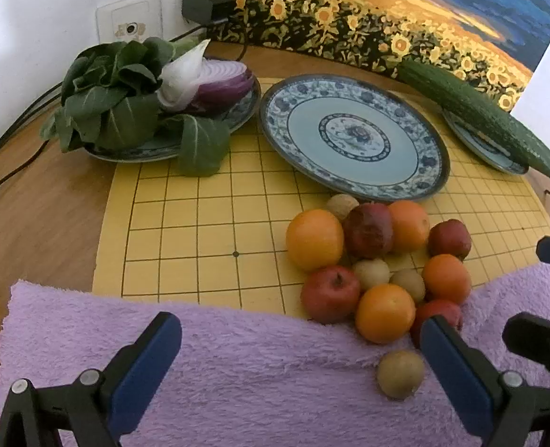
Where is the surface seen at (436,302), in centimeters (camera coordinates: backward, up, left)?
(-13.8, -4.4, -8.9)

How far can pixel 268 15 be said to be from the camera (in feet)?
1.06

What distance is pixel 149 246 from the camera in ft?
0.56

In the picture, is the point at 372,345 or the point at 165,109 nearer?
the point at 372,345

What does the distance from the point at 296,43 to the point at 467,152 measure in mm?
269

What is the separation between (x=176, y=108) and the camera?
19.4 cm

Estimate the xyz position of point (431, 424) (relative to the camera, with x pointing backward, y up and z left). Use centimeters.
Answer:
(-11.1, -10.8, -8.2)

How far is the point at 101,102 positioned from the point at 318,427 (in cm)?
22.1

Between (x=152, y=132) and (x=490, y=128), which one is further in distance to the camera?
(x=490, y=128)

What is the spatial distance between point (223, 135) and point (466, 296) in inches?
7.66

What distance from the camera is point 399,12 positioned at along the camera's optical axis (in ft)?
0.91

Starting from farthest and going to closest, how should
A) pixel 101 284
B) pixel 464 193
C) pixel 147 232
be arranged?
pixel 464 193, pixel 147 232, pixel 101 284

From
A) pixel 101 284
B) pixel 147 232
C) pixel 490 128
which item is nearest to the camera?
pixel 101 284

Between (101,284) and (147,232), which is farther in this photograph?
(147,232)

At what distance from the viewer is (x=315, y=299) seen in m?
0.14

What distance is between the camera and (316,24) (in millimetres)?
321

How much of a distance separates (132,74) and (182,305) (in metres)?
0.14

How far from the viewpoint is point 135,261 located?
16.2 cm

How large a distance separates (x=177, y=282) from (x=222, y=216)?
2.05 inches

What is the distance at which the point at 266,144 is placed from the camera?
0.23 meters

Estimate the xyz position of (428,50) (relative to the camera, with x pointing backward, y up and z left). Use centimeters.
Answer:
(-30.6, 24.3, -20.4)

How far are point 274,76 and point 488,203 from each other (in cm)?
27.4

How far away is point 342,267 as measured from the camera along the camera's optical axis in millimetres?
144
